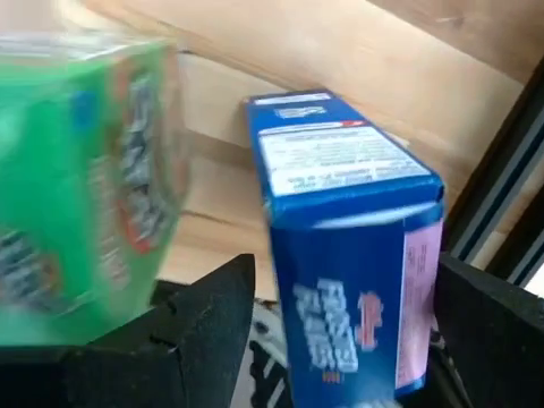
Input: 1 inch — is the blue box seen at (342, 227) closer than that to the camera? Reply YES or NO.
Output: NO
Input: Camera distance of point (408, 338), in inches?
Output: It's 3.7 inches away.
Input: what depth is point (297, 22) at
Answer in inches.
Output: About 6.6 inches from the camera.
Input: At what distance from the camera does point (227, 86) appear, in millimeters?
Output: Its depth is about 180 millimeters.
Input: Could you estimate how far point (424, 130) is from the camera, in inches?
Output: Its depth is about 7.8 inches.
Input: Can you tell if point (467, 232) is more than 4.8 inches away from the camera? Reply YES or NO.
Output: YES
